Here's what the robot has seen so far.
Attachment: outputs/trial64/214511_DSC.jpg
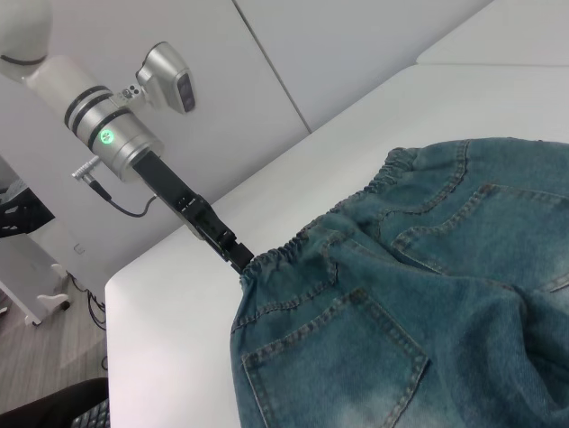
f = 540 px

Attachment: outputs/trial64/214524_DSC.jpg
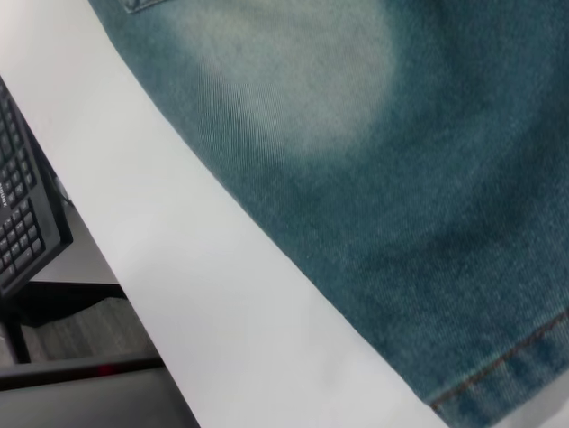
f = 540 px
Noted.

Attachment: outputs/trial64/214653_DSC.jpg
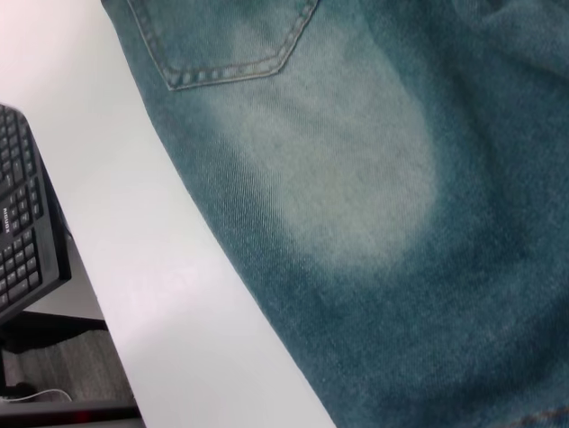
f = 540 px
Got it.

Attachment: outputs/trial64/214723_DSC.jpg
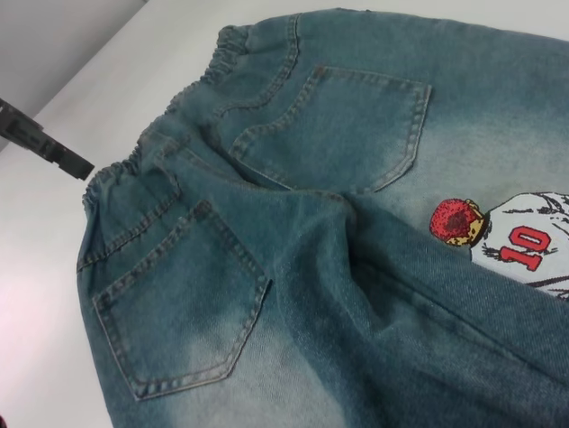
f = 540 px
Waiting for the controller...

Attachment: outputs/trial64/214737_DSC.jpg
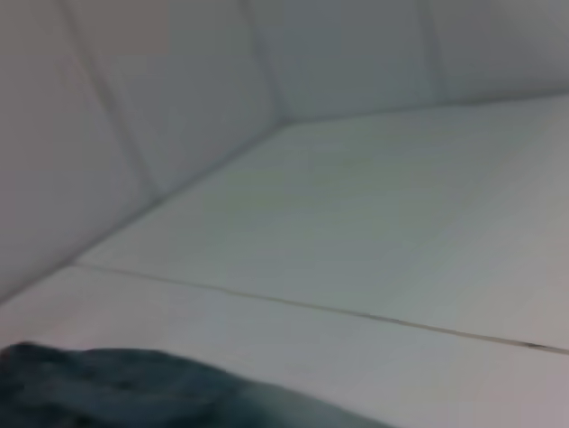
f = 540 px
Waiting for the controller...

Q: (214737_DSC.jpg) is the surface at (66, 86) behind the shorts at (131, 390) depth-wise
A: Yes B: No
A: A: Yes
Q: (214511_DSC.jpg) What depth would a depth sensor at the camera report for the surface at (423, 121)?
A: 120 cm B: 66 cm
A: B: 66 cm
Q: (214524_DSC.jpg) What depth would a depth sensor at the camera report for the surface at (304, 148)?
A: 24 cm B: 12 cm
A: A: 24 cm
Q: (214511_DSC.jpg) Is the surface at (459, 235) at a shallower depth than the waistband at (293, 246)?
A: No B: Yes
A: B: Yes
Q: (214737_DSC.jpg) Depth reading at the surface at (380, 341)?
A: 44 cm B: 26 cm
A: A: 44 cm
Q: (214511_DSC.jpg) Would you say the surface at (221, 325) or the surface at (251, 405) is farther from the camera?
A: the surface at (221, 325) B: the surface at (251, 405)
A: A: the surface at (221, 325)
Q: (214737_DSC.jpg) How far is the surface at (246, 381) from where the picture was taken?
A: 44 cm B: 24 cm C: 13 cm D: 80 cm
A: A: 44 cm
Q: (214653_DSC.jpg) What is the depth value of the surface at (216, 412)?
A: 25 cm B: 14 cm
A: A: 25 cm
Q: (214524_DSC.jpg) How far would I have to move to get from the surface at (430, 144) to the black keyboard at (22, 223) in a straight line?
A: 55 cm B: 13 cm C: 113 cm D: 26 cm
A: A: 55 cm
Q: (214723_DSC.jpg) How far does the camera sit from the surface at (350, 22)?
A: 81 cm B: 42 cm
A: B: 42 cm
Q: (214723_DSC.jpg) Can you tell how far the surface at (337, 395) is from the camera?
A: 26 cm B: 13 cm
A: A: 26 cm
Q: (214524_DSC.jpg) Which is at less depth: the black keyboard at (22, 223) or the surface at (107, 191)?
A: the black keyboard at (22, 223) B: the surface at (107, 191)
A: B: the surface at (107, 191)
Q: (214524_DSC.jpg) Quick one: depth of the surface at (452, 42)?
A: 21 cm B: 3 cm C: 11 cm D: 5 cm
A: A: 21 cm
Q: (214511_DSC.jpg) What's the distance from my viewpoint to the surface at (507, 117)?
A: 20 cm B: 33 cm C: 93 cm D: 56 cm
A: D: 56 cm
